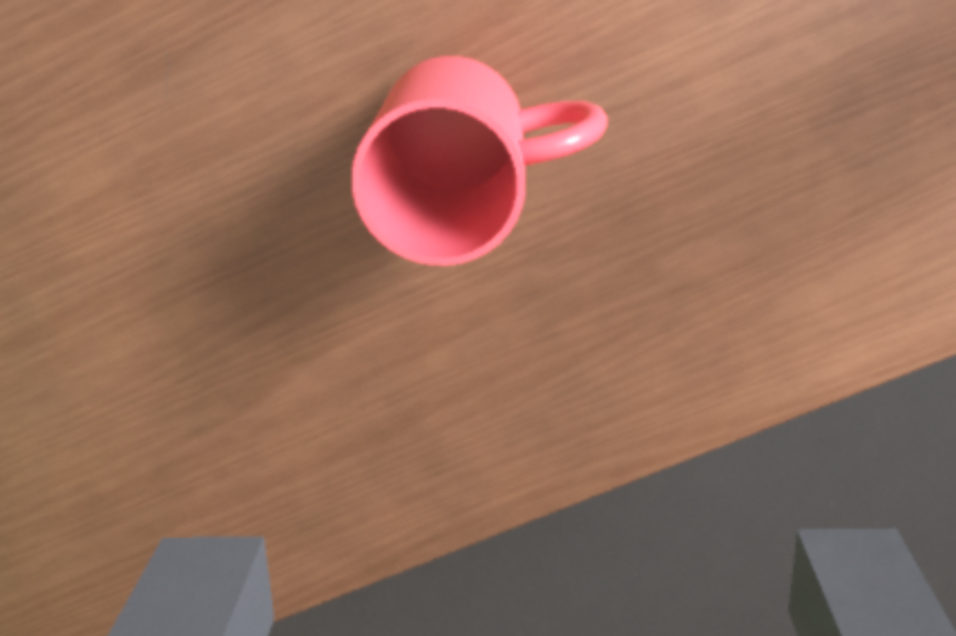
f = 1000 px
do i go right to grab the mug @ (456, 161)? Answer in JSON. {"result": false}
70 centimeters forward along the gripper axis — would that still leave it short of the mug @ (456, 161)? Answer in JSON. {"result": false}
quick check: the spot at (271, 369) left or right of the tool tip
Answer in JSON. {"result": "left"}
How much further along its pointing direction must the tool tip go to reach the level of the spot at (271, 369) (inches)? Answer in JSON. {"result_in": 14}
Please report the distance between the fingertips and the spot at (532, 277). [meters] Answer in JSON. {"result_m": 0.37}
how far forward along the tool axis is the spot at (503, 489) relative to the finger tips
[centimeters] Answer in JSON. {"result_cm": 36}
